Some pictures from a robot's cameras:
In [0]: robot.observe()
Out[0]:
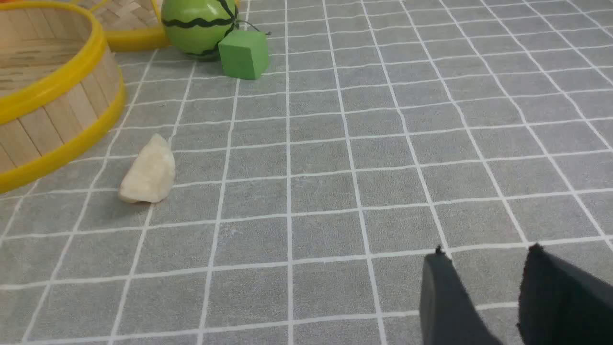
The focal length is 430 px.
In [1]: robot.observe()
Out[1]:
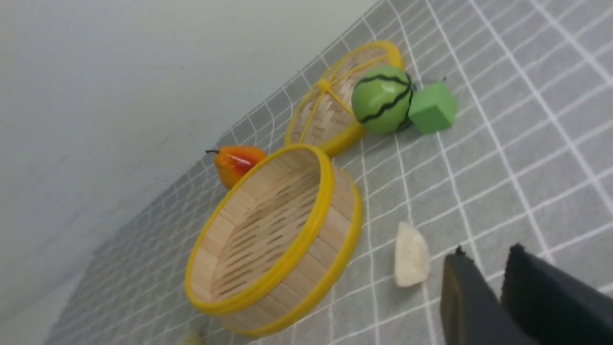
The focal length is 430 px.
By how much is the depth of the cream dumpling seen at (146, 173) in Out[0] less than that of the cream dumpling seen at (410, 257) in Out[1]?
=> 2.5 inches.
